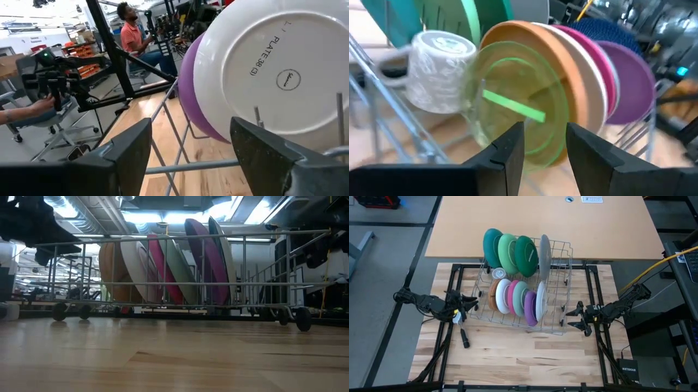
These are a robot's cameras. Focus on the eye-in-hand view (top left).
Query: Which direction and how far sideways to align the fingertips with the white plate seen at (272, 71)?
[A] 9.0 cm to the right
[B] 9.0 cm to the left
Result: A
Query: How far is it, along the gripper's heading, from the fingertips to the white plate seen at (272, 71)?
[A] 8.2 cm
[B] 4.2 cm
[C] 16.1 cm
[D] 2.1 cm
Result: A
